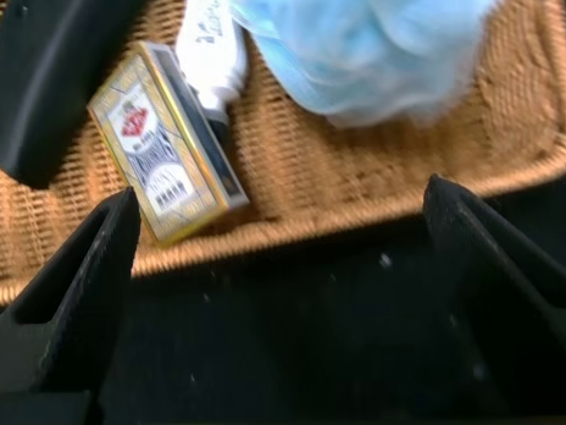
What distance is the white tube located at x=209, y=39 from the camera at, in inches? 8.2 inches.
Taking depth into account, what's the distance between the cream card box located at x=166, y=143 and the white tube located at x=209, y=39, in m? 0.060 metres.
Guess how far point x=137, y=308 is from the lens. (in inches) 9.6 inches.
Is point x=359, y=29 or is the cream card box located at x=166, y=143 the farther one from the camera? The cream card box located at x=166, y=143.
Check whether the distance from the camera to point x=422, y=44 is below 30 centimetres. Yes.
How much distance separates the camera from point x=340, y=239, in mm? 255 millimetres.
